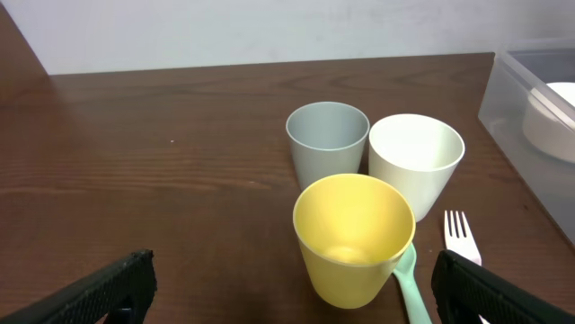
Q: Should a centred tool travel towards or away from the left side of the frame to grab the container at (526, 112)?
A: Away from
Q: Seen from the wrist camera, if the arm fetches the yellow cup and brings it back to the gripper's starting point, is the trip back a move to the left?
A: Yes
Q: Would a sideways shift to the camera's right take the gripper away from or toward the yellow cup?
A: Toward
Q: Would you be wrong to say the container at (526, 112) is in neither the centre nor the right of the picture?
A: Yes
